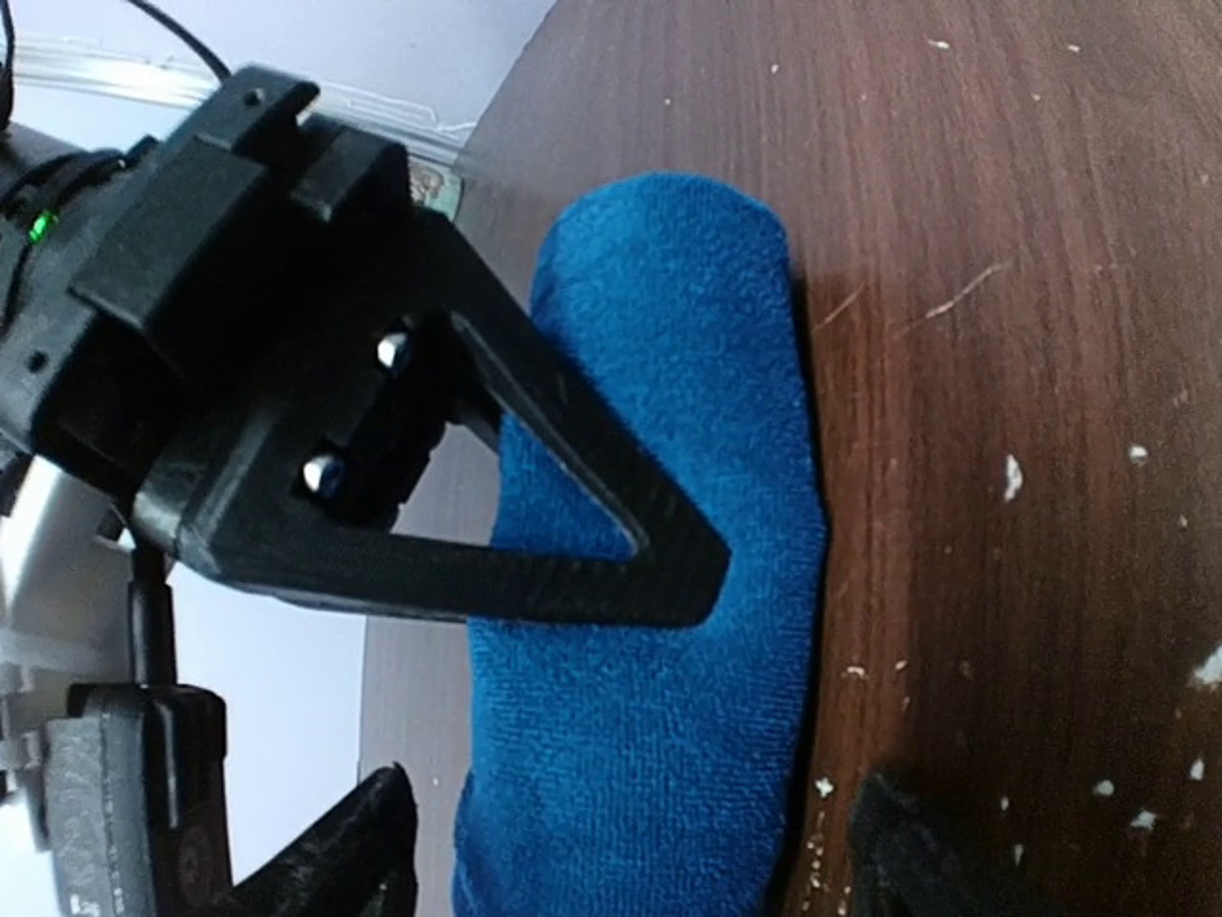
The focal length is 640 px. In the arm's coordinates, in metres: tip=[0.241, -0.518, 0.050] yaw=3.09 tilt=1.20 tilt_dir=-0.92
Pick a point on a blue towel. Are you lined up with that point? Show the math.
Blue towel: pixel (625, 791)
Spot straight below the gripper: (634, 811)
Offset right in the picture ≈ 0.001 m
Offset up in the picture ≈ 0.004 m
Picture right, in the arm's axes = (cos(yaw), sin(yaw)) = (cos(3.09), sin(3.09)) = (-0.999, 0.052)
Picture up, in the arm's axes = (-sin(yaw), cos(yaw)) = (-0.052, -0.999)
Move = offset right · picture right + offset up · picture up = 0.001 · (-0.999, 0.052) + 0.004 · (-0.052, -0.999) = (-0.001, -0.004) m
Target = tip + move = (0.241, -0.518) + (-0.001, -0.004) = (0.240, -0.522) m
Length of the move = √((-0.001)² + (-0.004)²) = 0.004 m
Lined up (within 0.02 m)? 0.004 < 0.02, so yes
